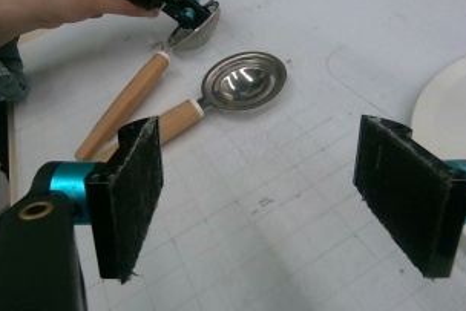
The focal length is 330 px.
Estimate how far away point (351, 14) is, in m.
0.339
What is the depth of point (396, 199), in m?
0.086
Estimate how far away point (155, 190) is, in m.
0.102
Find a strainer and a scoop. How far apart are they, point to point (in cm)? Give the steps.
Strainer: pixel (200, 37), depth ≈ 35.2 cm
Scoop: pixel (244, 80), depth ≈ 28.9 cm
Difference across the image ≈ 6.9 cm
Depth difference = 35.2 - 28.9 = 6.3 cm
Distance = √(difference across the image² + depth difference²) = √(6.9² + 6.3²) = 9.3 cm
